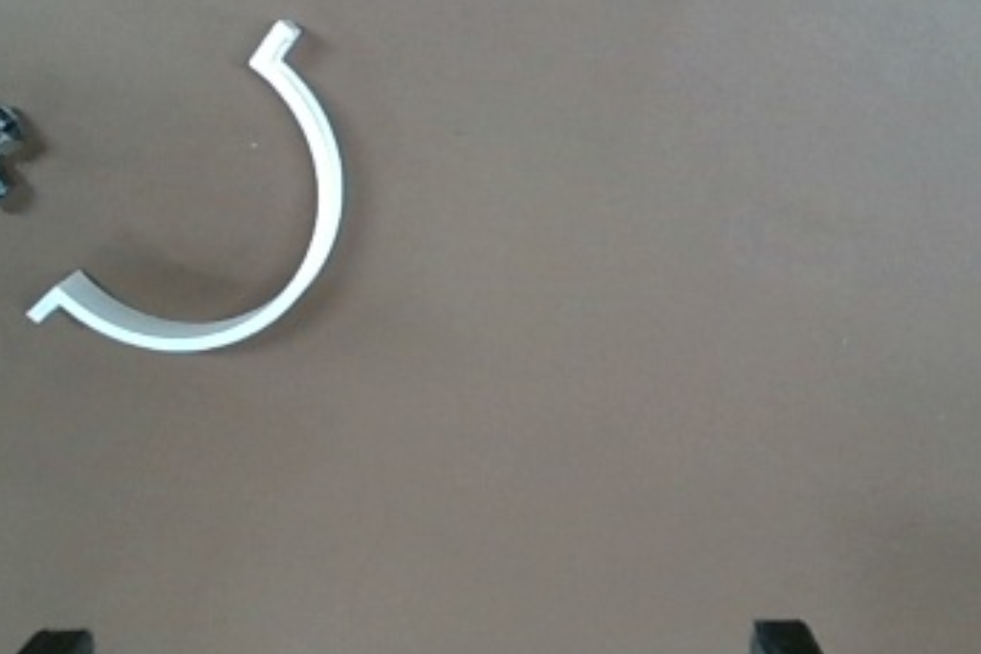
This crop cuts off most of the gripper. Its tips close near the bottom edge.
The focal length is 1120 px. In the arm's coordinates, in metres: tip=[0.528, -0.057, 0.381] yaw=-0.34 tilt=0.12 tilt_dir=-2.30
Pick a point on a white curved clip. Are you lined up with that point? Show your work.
White curved clip: at (78, 296)
Spot straight below the gripper: (514, 200)
Error right in the picture ~ -0.216 m
Error up in the picture ~ -0.045 m
Picture right, in the arm's axes = (cos(yaw), sin(yaw)) = (cos(-0.34), sin(-0.34)) = (0.943, -0.333)
Picture up, in the arm's axes = (-sin(yaw), cos(yaw)) = (0.333, 0.943)
Move = error right * picture right + error up * picture up = -0.216 * (0.943, -0.333) + (-0.045) * (0.333, 0.943) = (-0.219, 0.029) m
New position = tip + move = (0.528, -0.057) + (-0.219, 0.029) = (0.309, -0.028) m
Length of the move = sqrt((-0.219)**2 + 0.029**2) = 0.221 m
Lined up (within 0.02 m)? 0.221 >= 0.02, so no
